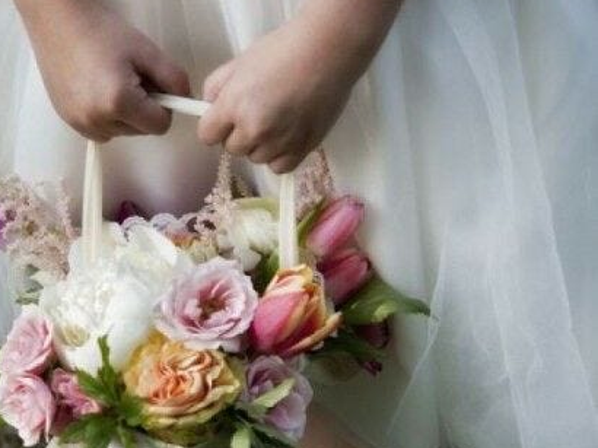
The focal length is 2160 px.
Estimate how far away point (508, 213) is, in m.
1.297
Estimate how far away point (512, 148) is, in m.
1.306
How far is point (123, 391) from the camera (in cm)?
122.7
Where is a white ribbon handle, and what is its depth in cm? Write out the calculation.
Pixel: (96, 193)
Endpoints: (85, 181), (295, 207)
Span in pixels = sqrt((295 - 85)^2 + (207 - 181)^2) = 212 px
Physical span: about 12.4 cm
Depth = focal length * physical span / span in pixels = 2160 * 12.4 / 212 = 126.3 cm
